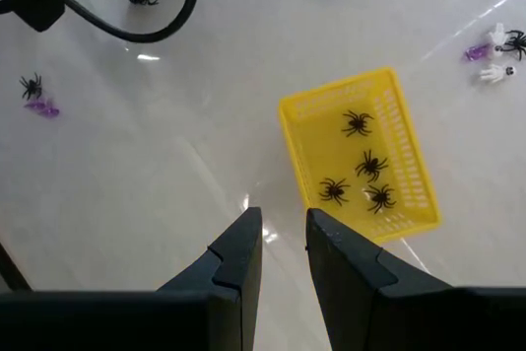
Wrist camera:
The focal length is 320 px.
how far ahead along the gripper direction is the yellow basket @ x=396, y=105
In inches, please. 8.1
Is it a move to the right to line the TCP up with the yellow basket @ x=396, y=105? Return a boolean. true
